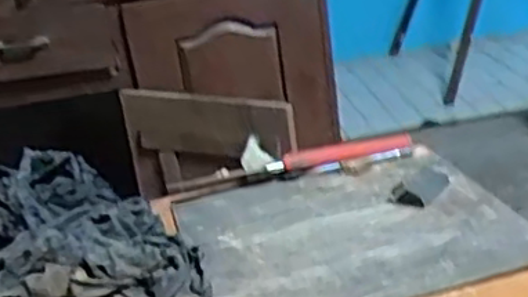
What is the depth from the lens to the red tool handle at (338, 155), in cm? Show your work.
Opposite edges: (265, 168), (411, 138)
True span across the line of sight ≈ 13.5 cm
Span in the image = sqrt((411 - 265)^2 + (168 - 138)^2) = 149 px
Focal length ≈ 770 px
Distance = focal length * true span / span in the image = 770 * 13.5 / 149 = 69.8 cm
